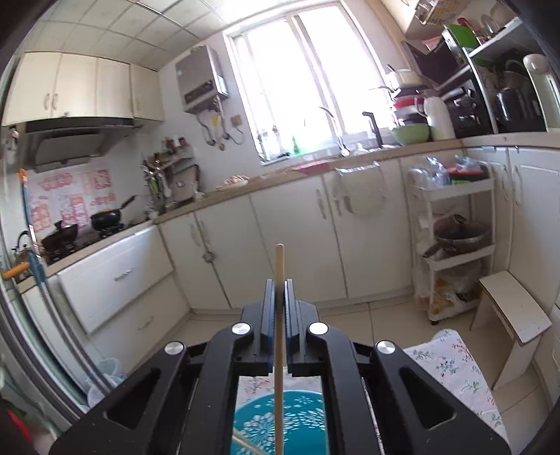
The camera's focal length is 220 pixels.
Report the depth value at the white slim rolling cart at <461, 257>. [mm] ~633 mm
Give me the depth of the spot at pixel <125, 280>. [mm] ~970 mm
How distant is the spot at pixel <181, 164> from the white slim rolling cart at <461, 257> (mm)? ~1997 mm
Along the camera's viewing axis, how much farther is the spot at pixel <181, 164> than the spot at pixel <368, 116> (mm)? ~497 mm
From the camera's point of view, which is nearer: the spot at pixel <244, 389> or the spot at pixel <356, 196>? the spot at pixel <244, 389>
